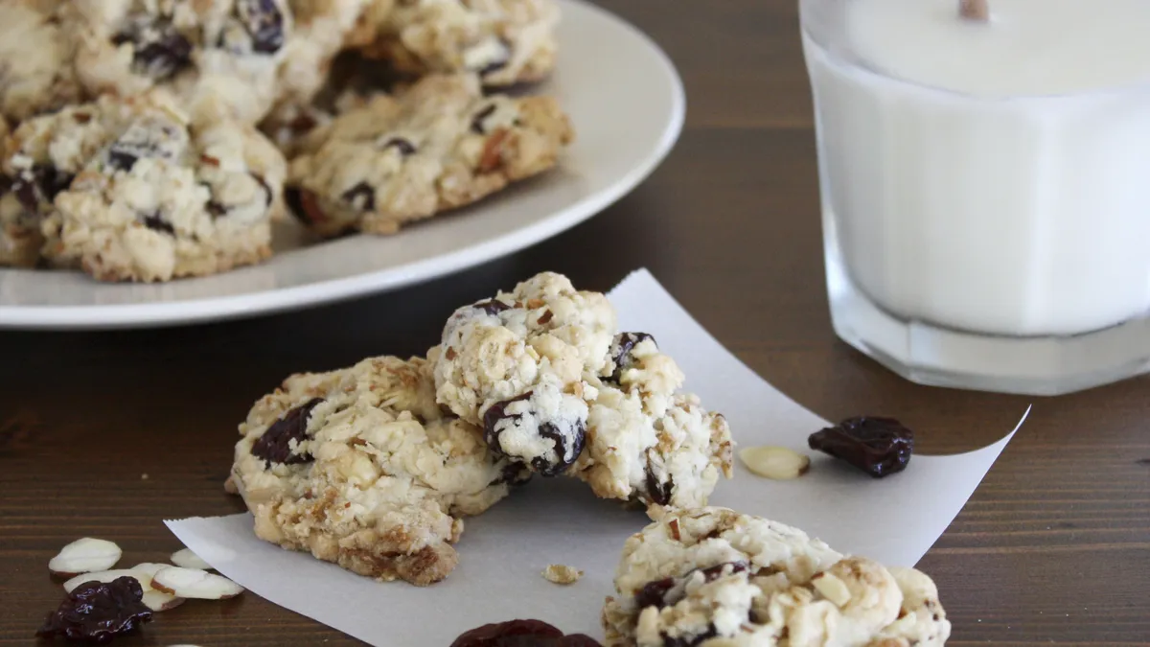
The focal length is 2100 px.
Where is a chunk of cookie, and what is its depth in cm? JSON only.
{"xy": [367, 470], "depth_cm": 45.9}
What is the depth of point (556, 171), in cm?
59.7
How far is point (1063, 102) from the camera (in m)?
0.486
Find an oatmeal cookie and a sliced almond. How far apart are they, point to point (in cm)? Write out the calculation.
Oatmeal cookie: pixel (579, 395), depth ~ 45.7 cm
Sliced almond: pixel (195, 584), depth ~ 44.9 cm
Gap in the image plane ~ 9.2 cm
Depth gap = 45.7 - 44.9 = 0.8 cm
Distance = sqrt(gap in the image plane**2 + depth gap**2) = sqrt(9.2**2 + 0.8**2) = 9.2 cm
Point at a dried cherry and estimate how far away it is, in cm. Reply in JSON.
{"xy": [522, 635], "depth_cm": 42.1}
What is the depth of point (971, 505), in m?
0.476
